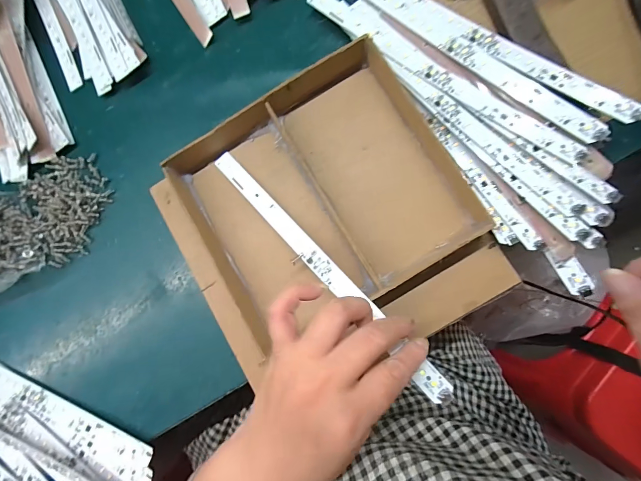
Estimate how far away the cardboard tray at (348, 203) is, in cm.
28.8
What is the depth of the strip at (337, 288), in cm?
27.3
